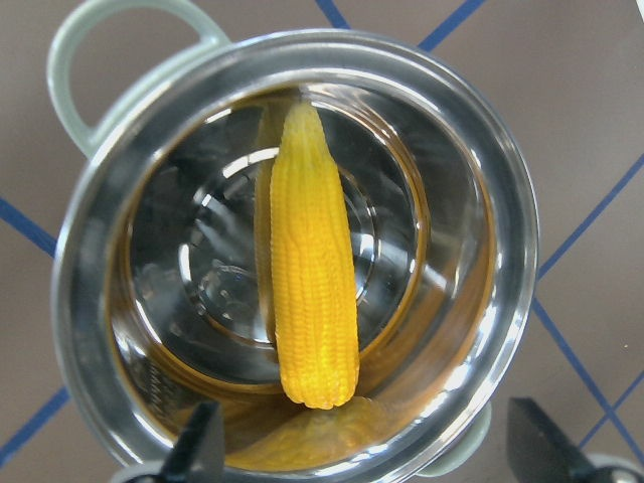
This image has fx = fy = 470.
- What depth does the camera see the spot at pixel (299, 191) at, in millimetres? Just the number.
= 244
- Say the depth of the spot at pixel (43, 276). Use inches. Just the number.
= 11.3
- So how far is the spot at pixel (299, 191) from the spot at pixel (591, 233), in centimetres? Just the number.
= 34.4
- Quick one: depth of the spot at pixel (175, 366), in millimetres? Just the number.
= 272
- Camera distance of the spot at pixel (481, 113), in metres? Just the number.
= 0.225
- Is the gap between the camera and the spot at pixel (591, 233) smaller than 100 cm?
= Yes.
